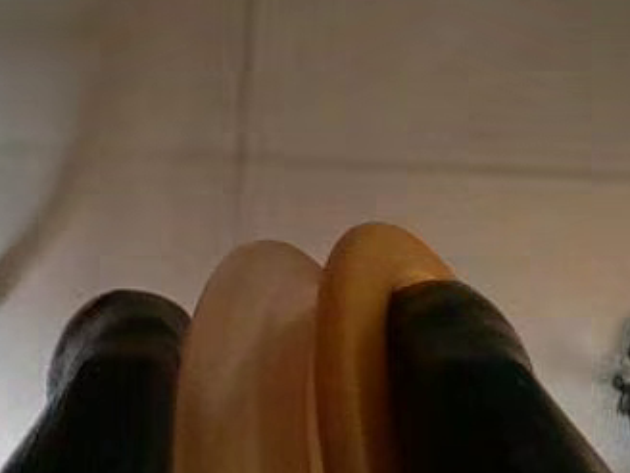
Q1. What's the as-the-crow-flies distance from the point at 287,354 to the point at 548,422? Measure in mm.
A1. 28 millimetres

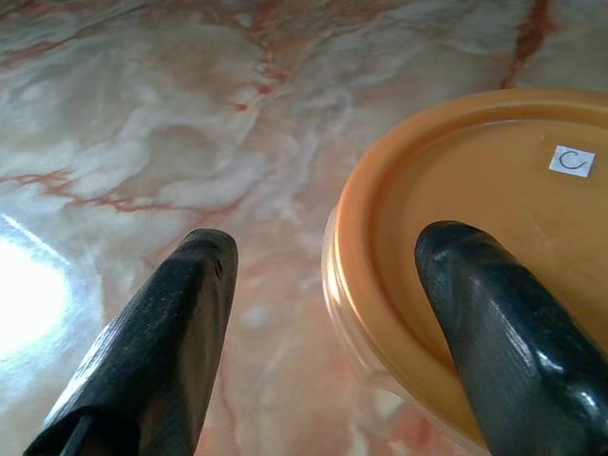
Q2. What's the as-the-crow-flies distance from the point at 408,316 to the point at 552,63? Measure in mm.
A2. 232 millimetres

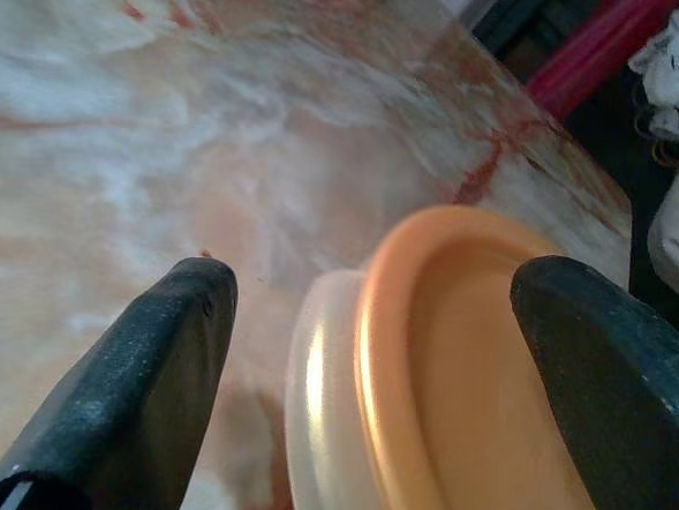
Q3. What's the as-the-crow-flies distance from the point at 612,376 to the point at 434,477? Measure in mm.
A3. 43 millimetres

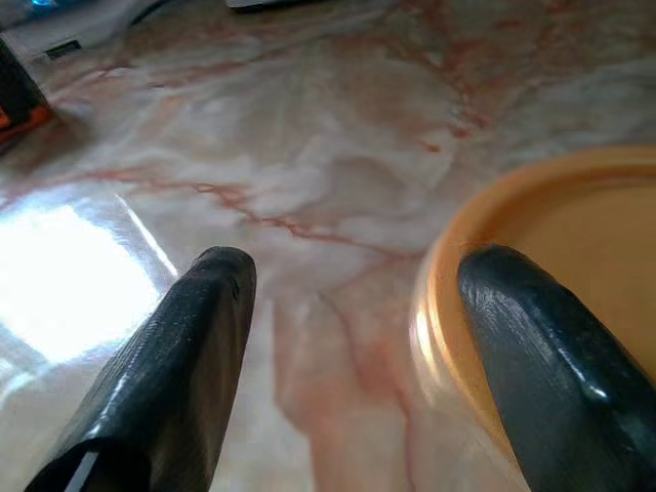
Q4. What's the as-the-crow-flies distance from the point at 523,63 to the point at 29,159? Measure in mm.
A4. 425 millimetres

